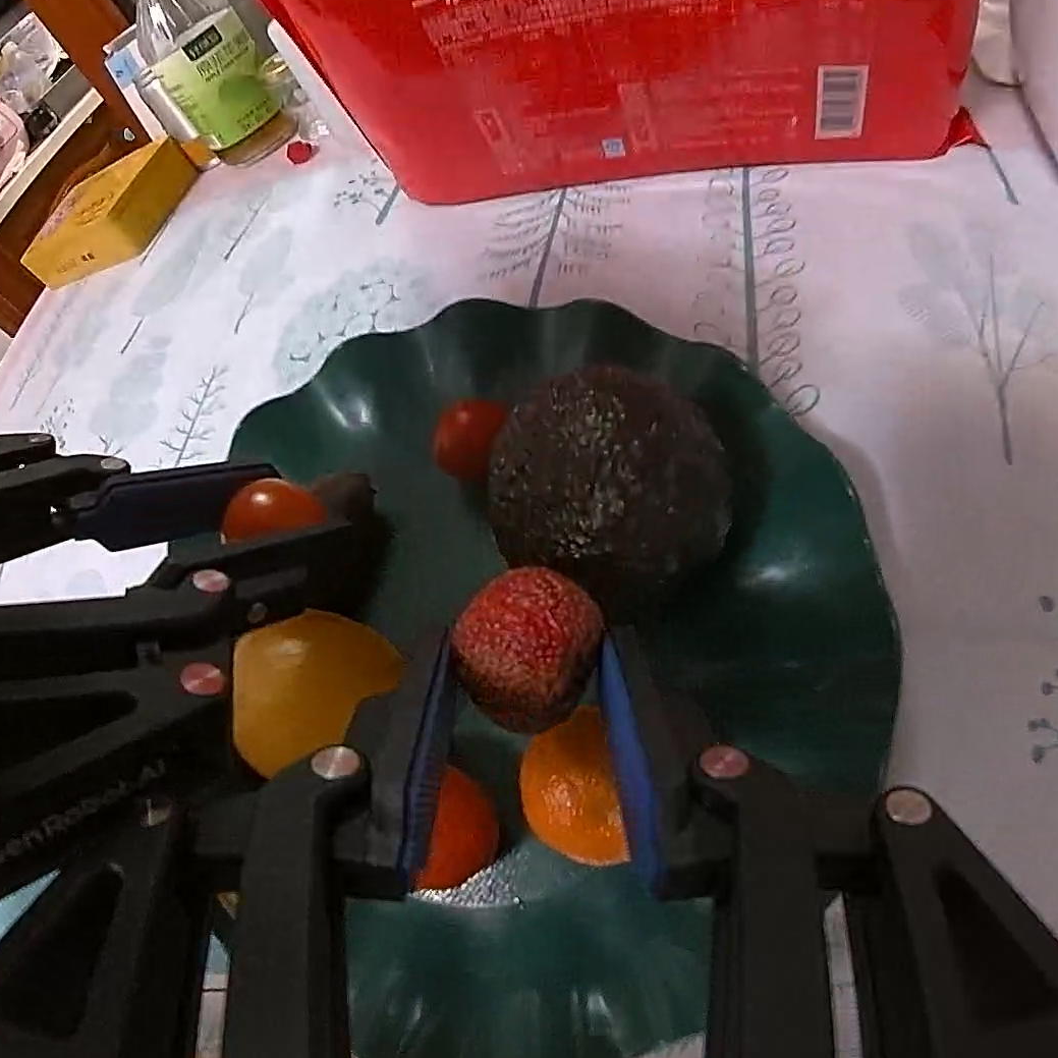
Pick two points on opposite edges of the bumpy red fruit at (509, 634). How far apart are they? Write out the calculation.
Actual span ≈ 2.5 cm
Endpoints: (467, 605), (584, 687)
Span in the image = √((584 − 467)² + (687 − 605)²) = 143 px
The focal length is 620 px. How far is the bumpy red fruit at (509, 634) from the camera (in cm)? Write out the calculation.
Depth = focal length × actual span ÷ span in the image = 620 × 2.5 ÷ 143 = 10.8 cm
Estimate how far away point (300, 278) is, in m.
0.297
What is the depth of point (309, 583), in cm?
13.0
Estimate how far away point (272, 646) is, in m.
0.143
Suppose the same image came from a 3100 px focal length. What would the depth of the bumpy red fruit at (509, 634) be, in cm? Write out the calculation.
Depth = focal length × actual span ÷ span in the image = 3100 × 2.5 ÷ 143 = 54.2 cm
